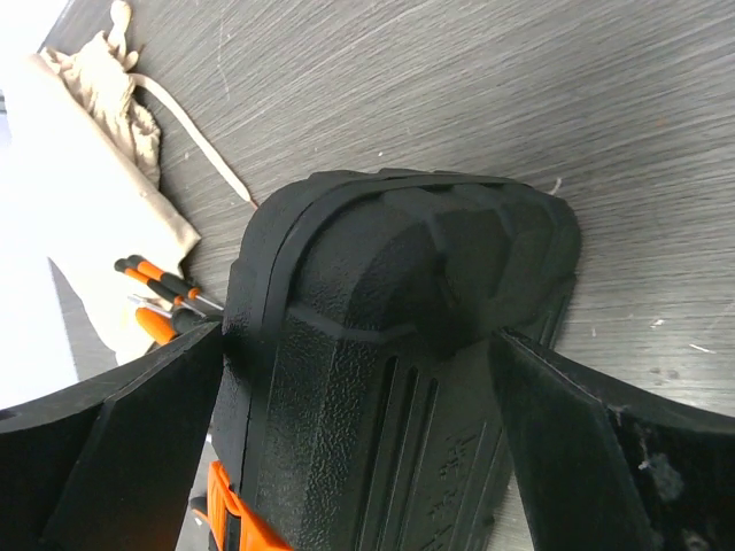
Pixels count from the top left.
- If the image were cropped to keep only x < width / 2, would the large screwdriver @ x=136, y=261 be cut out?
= no
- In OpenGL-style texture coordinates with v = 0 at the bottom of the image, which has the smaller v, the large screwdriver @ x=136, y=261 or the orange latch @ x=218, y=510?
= the orange latch
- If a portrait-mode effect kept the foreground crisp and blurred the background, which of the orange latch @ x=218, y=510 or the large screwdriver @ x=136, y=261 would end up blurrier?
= the large screwdriver
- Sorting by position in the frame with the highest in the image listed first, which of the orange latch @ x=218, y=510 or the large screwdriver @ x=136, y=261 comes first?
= the large screwdriver
